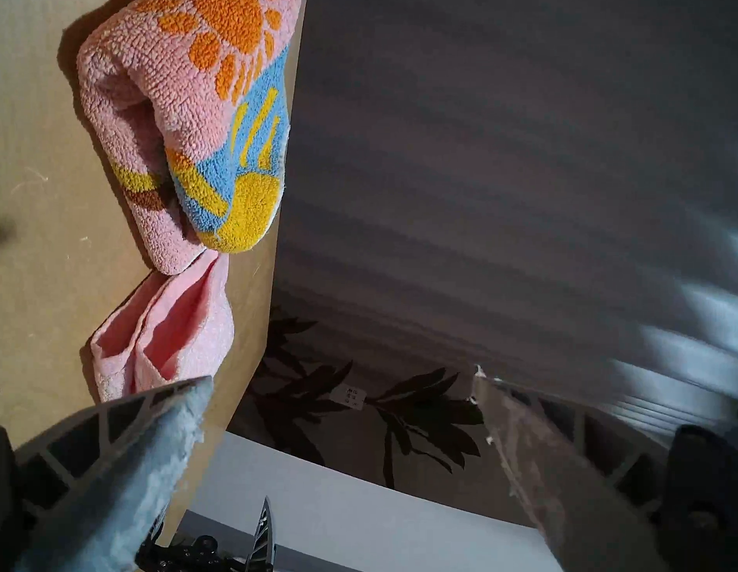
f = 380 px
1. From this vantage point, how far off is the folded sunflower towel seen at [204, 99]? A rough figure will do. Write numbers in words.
sixteen centimetres
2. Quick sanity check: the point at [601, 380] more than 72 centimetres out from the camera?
yes
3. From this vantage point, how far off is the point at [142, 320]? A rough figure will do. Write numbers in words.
twenty-five centimetres
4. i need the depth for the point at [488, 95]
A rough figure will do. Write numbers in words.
eighty-eight centimetres
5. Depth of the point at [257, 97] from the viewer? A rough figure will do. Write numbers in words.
twenty-three centimetres
